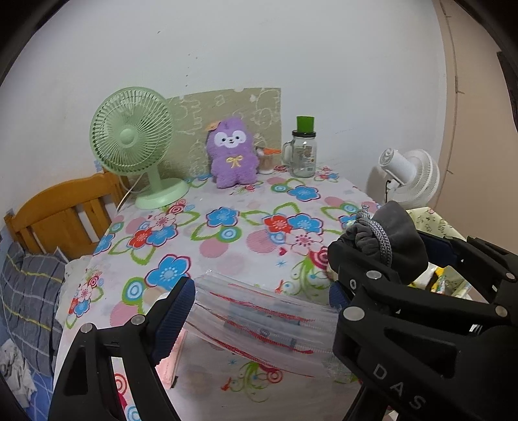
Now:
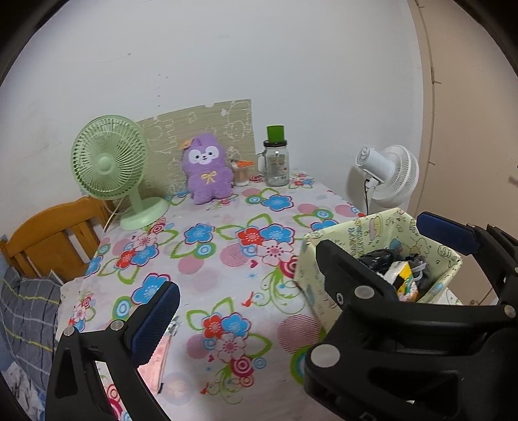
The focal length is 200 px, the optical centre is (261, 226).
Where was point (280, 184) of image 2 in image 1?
[306, 175]
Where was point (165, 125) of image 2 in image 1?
[191, 106]
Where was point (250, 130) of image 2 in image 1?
[278, 119]
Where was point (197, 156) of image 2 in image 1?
[224, 139]
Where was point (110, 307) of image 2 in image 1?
[120, 288]
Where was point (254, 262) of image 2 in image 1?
[283, 250]
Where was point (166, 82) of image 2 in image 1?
[196, 62]
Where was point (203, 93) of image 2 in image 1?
[233, 77]
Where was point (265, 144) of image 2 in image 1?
[294, 134]
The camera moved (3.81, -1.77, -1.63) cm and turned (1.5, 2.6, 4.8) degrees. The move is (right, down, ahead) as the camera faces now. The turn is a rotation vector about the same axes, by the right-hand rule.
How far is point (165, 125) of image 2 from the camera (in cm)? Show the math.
Match in image 1: (191, 106)
Lens distortion: too large to triangulate
Estimated depth: about 53.5 cm
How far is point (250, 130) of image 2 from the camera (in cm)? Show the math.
Match in image 1: (278, 119)
Lens distortion: too large to triangulate
Estimated depth: about 63.8 cm
